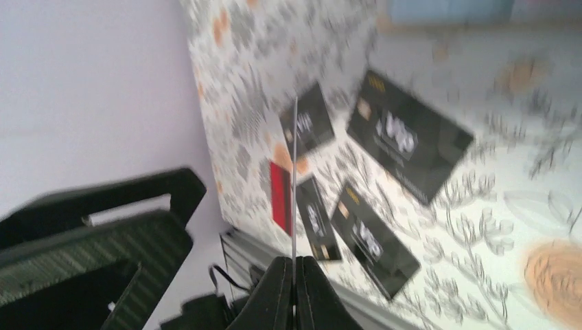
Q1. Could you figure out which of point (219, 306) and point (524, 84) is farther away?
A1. point (219, 306)

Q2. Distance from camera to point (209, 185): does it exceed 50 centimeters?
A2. Yes.

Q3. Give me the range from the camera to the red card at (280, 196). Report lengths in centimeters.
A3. 36.2

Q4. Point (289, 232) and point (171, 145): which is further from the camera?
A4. point (171, 145)

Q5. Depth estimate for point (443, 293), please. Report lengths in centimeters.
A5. 17.9

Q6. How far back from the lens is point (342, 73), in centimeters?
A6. 21.9

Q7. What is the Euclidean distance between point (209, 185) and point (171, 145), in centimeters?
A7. 12.1

